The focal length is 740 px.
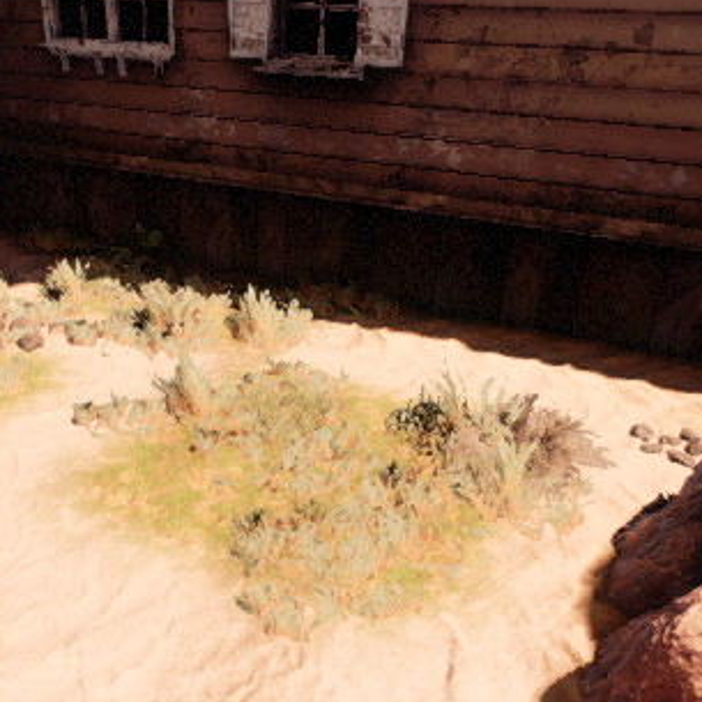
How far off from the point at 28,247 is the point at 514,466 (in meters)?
5.88

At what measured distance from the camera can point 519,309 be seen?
6103 mm

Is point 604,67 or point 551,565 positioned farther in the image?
point 604,67

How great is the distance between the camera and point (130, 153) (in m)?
7.04

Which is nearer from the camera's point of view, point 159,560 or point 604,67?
point 159,560

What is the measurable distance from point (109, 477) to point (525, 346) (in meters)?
3.36

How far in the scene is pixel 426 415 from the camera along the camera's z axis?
4453mm

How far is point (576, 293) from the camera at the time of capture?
232 inches

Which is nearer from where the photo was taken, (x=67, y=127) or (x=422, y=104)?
(x=422, y=104)

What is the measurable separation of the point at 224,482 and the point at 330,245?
3420 mm

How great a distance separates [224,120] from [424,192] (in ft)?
6.23

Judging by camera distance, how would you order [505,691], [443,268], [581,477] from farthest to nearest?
[443,268], [581,477], [505,691]

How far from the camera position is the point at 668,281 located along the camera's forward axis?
5596 millimetres

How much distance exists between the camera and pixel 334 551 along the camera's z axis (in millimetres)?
3107

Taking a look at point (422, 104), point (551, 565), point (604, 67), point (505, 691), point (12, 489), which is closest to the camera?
point (505, 691)

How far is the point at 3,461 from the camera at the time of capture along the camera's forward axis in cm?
367

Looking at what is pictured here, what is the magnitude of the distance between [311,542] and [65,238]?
5.72 m

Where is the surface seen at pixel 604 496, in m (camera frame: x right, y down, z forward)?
(1.30, 0.77, 3.79)

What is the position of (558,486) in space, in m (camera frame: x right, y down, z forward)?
(1.00, 0.68, 3.57)

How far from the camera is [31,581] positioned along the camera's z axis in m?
2.84

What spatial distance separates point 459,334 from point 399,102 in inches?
70.9

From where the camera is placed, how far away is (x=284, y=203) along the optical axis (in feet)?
21.9

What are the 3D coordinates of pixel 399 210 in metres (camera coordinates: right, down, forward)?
(0.38, -1.10, 6.27)
